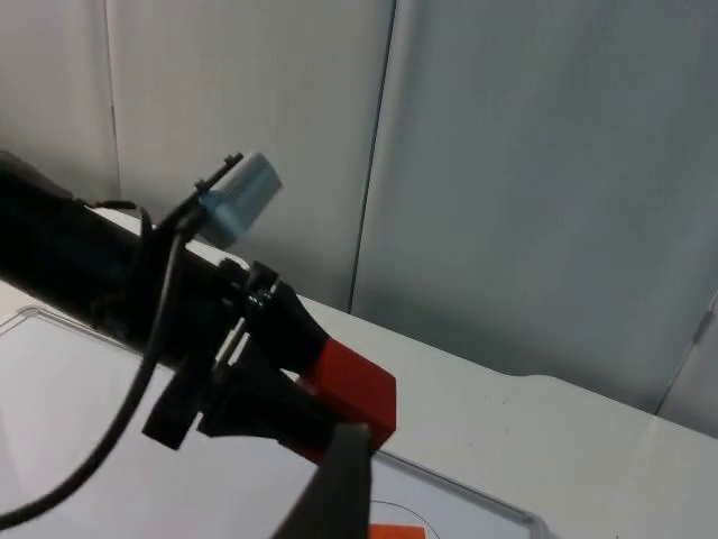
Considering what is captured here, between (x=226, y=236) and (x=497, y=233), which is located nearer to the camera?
(x=226, y=236)

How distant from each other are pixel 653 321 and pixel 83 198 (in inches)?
32.70

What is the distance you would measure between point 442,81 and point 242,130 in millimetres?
279

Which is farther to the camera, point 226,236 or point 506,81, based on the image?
point 506,81

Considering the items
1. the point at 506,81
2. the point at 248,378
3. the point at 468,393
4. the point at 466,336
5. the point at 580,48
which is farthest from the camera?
the point at 466,336

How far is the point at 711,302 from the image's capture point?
70.1 centimetres

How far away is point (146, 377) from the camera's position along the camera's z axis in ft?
1.031

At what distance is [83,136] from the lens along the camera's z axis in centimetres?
100.5

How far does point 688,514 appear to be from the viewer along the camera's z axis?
0.656 meters

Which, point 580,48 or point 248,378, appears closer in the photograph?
point 248,378

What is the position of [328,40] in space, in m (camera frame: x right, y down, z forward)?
(-0.032, -0.271, 0.750)

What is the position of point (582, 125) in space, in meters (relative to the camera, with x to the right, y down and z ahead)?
(0.219, -0.160, 0.670)

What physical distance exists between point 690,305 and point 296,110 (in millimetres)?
485

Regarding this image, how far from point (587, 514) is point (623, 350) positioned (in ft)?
0.696

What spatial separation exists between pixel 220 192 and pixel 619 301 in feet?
1.772

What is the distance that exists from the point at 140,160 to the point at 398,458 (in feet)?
1.918

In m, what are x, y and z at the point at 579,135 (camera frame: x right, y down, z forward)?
(0.217, -0.151, 0.676)

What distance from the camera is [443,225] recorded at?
797 millimetres

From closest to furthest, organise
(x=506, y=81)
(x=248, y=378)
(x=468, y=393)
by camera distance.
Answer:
(x=248, y=378)
(x=506, y=81)
(x=468, y=393)

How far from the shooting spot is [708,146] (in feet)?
2.066

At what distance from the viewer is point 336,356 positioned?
394mm

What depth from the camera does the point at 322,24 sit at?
2.436ft

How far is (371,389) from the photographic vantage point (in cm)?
38.7
